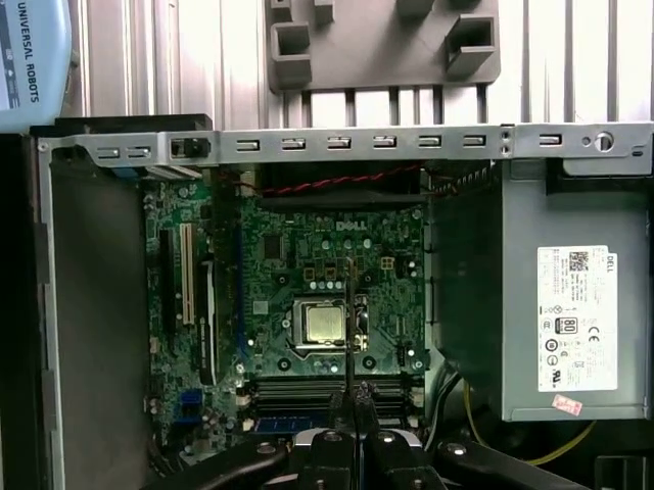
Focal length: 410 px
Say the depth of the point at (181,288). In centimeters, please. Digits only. 34.9
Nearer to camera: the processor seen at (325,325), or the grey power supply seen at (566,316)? grey power supply
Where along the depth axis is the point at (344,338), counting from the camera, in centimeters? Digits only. 34.7
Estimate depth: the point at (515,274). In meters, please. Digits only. 0.213
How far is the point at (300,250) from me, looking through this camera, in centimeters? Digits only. 35.5
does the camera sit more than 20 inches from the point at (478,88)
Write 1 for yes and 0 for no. 0
